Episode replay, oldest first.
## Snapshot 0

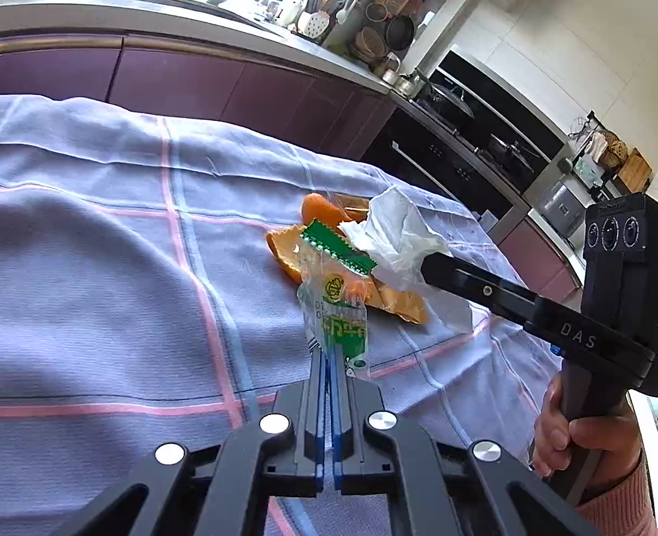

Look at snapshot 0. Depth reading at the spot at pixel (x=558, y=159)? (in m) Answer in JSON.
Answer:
{"result_m": 1.531}
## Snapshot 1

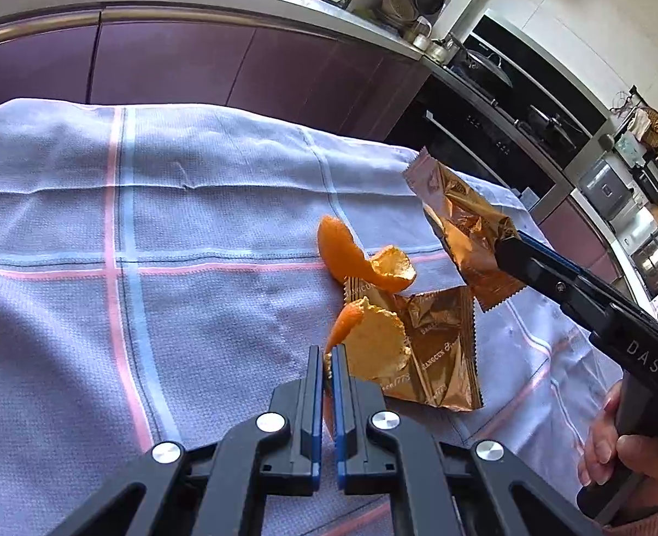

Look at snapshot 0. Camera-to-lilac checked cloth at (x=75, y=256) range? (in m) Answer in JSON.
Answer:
{"result_m": 0.153}
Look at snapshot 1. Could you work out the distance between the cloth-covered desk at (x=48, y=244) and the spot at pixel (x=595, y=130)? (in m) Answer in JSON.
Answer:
{"result_m": 2.035}
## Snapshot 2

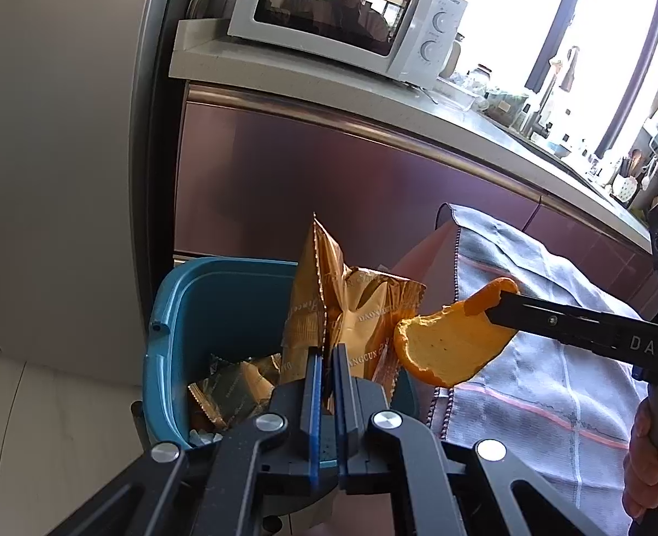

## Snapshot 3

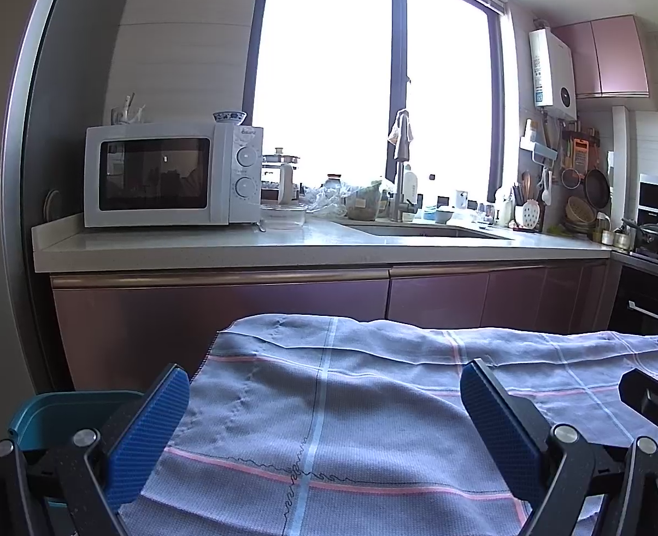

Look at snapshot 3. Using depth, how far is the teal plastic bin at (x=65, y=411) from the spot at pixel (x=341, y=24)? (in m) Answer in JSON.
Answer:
{"result_m": 1.580}
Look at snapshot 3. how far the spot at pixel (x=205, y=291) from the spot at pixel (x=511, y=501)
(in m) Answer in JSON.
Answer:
{"result_m": 0.552}
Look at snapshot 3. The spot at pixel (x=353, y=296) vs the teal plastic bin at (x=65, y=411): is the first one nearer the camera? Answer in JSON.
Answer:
{"result": false}
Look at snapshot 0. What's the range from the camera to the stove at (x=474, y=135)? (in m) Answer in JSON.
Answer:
{"result_m": 1.530}
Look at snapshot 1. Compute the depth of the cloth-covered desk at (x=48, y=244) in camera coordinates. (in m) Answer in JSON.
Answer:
{"result_m": 0.125}
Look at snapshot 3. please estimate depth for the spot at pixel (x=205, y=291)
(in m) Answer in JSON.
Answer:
{"result_m": 0.574}
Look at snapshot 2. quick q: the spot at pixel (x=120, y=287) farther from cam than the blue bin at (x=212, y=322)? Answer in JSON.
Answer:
{"result": true}
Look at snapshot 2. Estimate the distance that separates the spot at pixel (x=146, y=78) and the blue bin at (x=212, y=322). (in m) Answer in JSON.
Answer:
{"result_m": 0.321}
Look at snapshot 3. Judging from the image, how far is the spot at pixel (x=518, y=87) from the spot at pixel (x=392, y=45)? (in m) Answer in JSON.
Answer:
{"result_m": 0.782}
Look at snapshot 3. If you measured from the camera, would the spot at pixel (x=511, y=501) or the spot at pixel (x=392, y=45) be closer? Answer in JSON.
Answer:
{"result": "spot at pixel (x=511, y=501)"}
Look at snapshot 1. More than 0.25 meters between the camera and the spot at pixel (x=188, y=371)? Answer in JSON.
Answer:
{"result": false}
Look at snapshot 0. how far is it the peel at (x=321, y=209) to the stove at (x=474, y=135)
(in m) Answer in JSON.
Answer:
{"result_m": 1.583}
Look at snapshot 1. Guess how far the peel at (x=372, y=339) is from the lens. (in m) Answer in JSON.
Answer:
{"result_m": 0.135}
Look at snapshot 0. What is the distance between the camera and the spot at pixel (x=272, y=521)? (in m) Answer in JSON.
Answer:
{"result_m": 0.123}
